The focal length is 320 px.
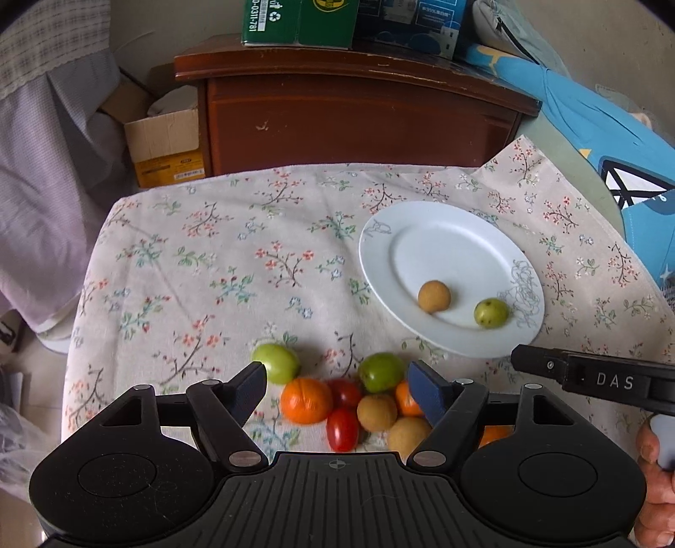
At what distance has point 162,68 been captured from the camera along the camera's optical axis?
0.49 m

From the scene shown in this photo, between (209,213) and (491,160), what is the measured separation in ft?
1.34

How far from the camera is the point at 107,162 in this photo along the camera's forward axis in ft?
1.21

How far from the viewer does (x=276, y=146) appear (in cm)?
34.9

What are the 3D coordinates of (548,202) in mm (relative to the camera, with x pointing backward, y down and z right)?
(-364, -127, 299)

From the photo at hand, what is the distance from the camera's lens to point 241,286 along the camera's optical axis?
265mm

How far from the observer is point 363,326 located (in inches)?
10.02

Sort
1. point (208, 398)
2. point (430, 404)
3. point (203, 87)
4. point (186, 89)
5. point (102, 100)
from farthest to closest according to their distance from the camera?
point (186, 89)
point (102, 100)
point (203, 87)
point (430, 404)
point (208, 398)

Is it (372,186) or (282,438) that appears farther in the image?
(372,186)

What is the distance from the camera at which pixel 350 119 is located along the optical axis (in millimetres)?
343

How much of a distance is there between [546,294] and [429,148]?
25.3 cm

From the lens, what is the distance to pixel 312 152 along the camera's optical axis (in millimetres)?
369

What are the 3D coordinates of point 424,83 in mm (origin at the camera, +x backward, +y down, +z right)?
(-303, -246, 101)

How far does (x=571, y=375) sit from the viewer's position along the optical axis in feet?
0.42

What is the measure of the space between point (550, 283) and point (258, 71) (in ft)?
1.35

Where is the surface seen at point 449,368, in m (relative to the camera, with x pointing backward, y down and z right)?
(-0.238, 0.062, 0.090)

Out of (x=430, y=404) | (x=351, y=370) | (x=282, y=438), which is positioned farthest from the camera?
(x=351, y=370)

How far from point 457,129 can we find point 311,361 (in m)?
0.37

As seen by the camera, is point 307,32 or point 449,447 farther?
point 307,32

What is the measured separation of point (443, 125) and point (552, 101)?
0.614 feet

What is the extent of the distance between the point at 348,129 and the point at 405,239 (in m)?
0.16

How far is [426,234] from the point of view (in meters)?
0.34

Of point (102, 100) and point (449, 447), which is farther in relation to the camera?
point (102, 100)
